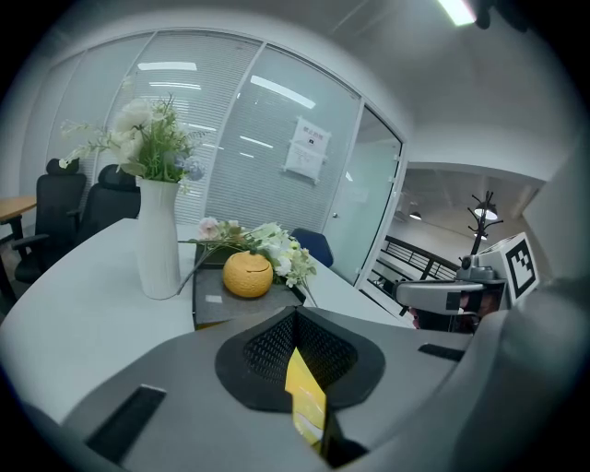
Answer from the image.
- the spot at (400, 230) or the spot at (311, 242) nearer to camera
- The spot at (311, 242).
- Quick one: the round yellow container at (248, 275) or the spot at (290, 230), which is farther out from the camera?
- The spot at (290, 230).
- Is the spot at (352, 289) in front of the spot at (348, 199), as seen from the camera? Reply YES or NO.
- YES.
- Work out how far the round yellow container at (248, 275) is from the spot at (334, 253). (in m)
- 2.13 metres.
